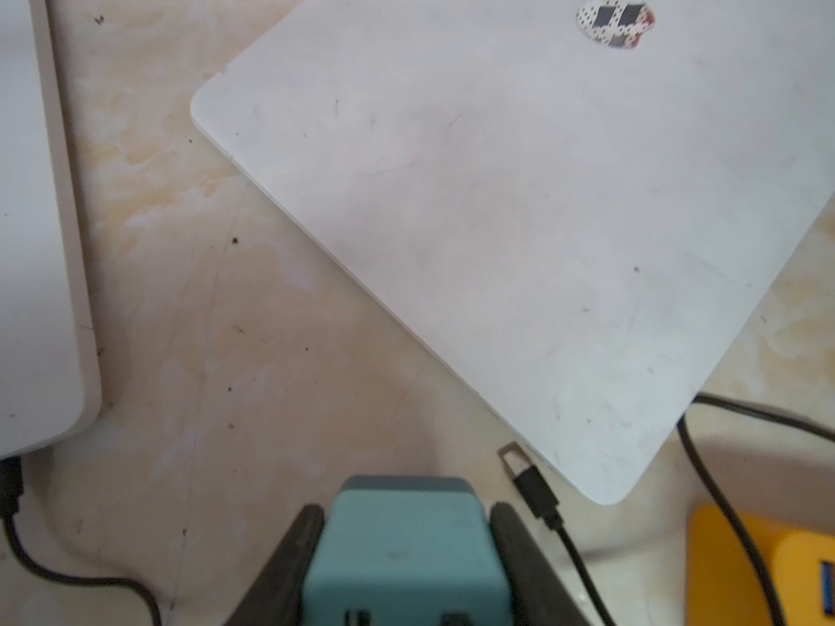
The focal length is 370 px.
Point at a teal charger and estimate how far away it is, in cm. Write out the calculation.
Position in the image: (407, 567)
Endpoints: (311, 561), (501, 561)
Apparent size = 501 - 311 = 190 px
Real size ~ 3.7 cm
Distance from the camera = focal length * real size / apparent size = 370 * 3.7 / 190 = 7.2 cm
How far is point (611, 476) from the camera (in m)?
0.116
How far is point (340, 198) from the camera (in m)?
0.137
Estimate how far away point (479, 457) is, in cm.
13.0
